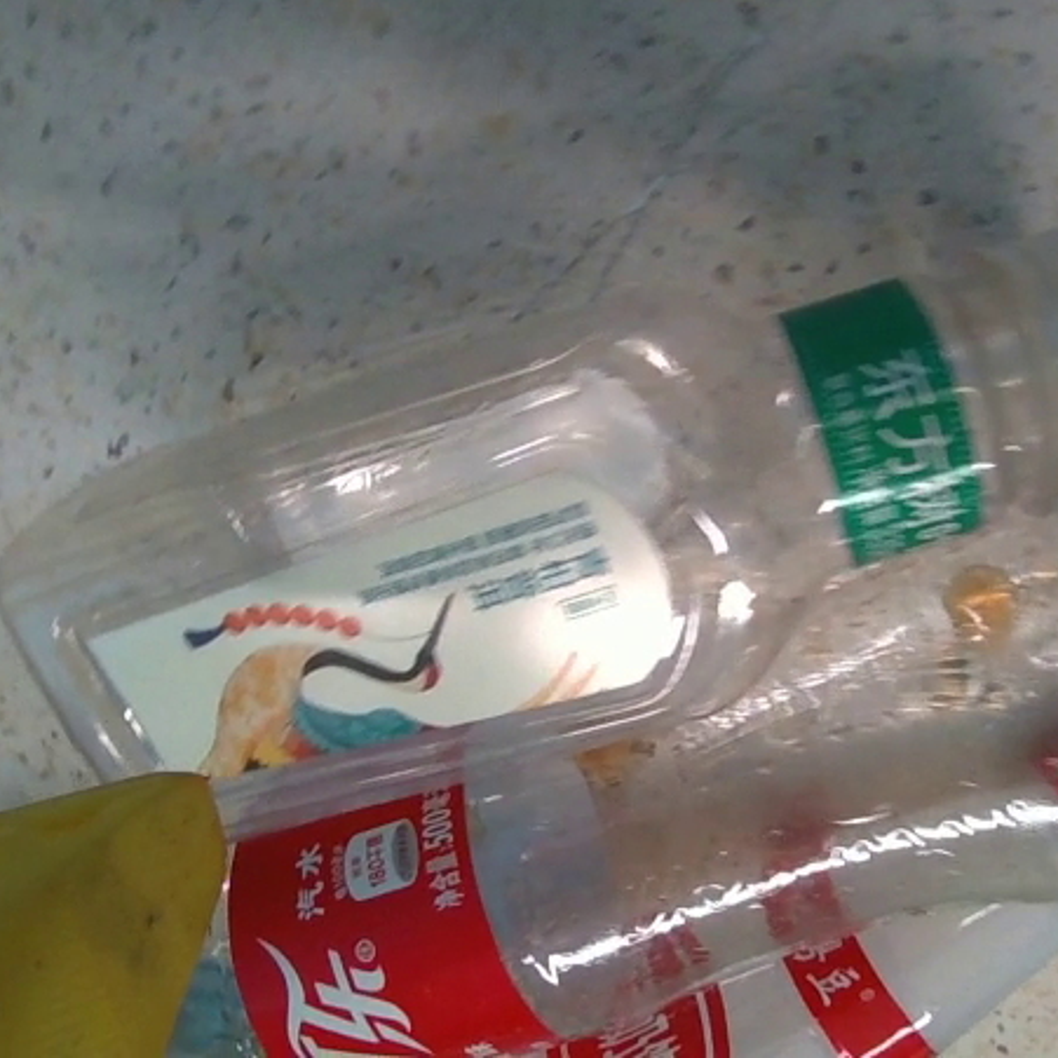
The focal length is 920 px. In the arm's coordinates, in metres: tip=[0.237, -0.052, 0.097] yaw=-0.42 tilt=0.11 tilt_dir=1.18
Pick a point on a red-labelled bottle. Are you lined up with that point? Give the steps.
Red-labelled bottle: at (430, 965)
Where the gripper would land: (657, 667)
Error right in the image ≈ -0.035 m
Error up in the image ≈ -0.052 m
Image right, in the arm's axes = (cos(yaw), sin(yaw)) = (cos(-0.42), sin(-0.42)) = (0.913, -0.408)
Image up, in the arm's axes = (-sin(yaw), cos(yaw)) = (0.408, 0.913)
Move = error right × image right + error up × image up = -0.035 × (0.913, -0.408) + (-0.052) × (0.408, 0.913) = (-0.053, -0.033) m
Target = tip + move = (0.237, -0.052) + (-0.053, -0.033) = (0.184, -0.085) m
Distance to move = √((-0.053)² + (-0.033)²) = 0.062 m
Lined up (within 0.02 m)? 0.062 ≥ 0.02, so no
